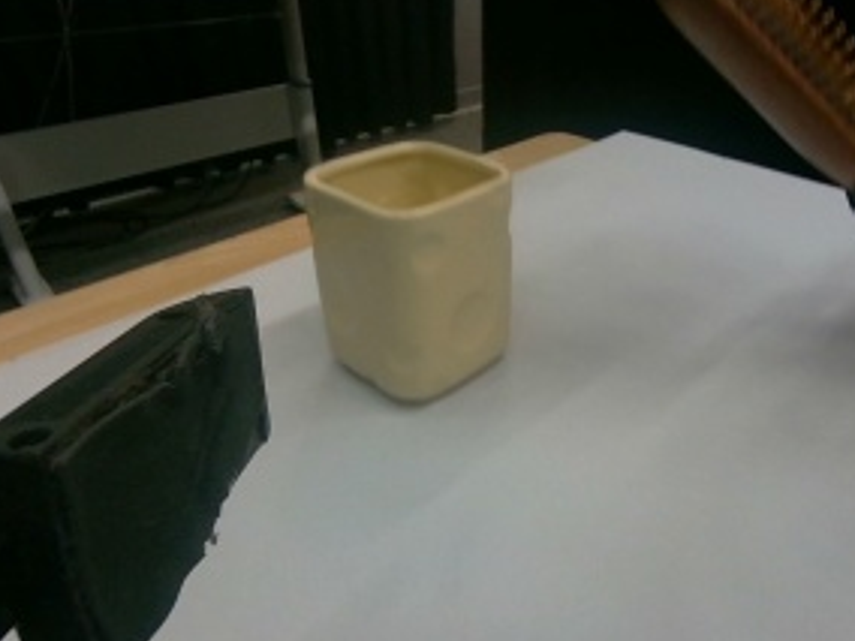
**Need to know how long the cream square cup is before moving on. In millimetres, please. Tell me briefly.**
139 millimetres.

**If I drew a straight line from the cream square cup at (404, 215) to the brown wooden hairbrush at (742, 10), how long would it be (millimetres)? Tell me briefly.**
About 166 millimetres, straight-line.

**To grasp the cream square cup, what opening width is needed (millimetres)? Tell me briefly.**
Just about 97 millimetres.

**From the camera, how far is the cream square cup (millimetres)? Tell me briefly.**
Roughly 278 millimetres from the viewpoint.

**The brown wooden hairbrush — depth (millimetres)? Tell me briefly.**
Around 274 millimetres.

